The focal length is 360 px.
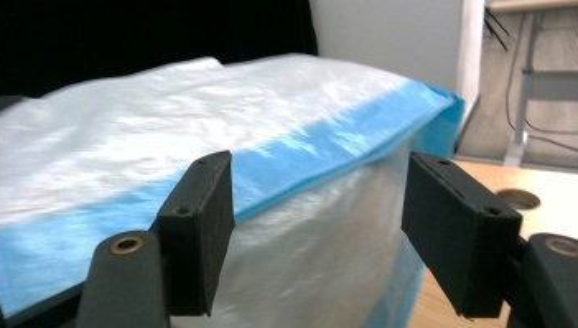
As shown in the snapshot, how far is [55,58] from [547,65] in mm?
3342

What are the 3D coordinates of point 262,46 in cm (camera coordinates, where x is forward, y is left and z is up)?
(159.4, 11.8, 52.5)

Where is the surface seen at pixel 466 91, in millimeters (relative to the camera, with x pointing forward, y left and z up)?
(1945, -971, 396)

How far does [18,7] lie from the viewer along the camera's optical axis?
3.051ft

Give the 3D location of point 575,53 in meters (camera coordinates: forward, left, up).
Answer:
(2.999, -2.422, 0.933)

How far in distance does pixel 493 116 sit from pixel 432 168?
239.9 centimetres

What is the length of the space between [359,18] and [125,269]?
191.4 centimetres

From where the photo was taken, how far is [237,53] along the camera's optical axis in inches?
62.33

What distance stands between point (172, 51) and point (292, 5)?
0.523 metres

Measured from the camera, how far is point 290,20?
4.891 feet

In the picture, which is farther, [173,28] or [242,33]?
[242,33]

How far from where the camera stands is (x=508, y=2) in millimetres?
1304

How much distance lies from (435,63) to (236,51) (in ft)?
3.084

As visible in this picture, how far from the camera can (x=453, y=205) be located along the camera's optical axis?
85mm

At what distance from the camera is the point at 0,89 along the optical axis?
93.8 centimetres

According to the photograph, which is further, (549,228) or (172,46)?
(172,46)

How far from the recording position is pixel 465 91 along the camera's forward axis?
188.1 centimetres

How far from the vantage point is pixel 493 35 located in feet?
12.782

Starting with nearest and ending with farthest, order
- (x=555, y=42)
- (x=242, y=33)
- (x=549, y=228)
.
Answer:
1. (x=549, y=228)
2. (x=242, y=33)
3. (x=555, y=42)

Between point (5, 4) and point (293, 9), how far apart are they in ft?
3.168

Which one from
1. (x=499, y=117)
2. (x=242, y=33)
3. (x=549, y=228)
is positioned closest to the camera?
(x=549, y=228)

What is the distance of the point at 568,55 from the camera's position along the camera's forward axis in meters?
2.993

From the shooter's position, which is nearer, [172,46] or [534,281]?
[534,281]
